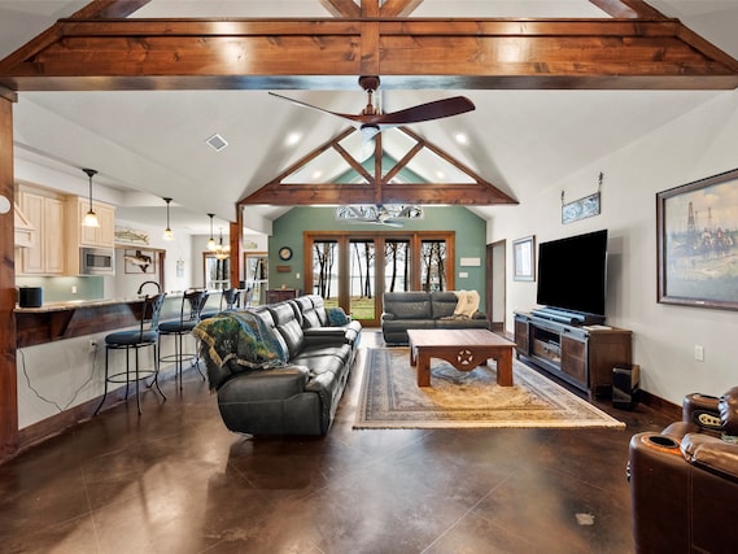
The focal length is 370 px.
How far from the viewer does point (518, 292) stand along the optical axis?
6878mm

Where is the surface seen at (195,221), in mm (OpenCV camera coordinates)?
(-3632, -1171, 7957)

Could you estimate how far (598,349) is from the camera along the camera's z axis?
3.65 m

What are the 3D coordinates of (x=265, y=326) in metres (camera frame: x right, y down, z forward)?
(-0.88, 0.42, 3.20)

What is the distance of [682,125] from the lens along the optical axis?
3085 millimetres

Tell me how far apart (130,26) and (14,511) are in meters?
3.06

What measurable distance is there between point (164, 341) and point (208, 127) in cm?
264

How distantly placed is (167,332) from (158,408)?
945mm

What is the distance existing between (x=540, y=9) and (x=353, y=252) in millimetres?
6686

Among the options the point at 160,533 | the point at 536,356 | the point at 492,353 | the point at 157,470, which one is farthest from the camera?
the point at 536,356

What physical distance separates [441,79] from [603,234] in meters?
2.46

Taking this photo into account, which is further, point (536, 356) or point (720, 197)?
point (536, 356)

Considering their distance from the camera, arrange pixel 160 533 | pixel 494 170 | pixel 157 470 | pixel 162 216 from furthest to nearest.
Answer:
pixel 162 216 → pixel 494 170 → pixel 157 470 → pixel 160 533

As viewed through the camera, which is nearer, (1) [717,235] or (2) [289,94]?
(1) [717,235]

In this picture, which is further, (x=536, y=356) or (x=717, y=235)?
(x=536, y=356)

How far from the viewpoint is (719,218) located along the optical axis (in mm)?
2717

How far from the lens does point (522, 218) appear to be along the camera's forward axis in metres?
6.78

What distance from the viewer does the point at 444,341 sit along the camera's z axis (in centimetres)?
424

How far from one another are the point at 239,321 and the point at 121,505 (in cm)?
128

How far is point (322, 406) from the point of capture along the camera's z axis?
9.14ft

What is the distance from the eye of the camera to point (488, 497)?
6.83 ft

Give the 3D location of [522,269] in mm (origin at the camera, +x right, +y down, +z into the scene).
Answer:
(2812, -143, 6714)

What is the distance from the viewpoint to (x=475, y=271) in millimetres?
9062
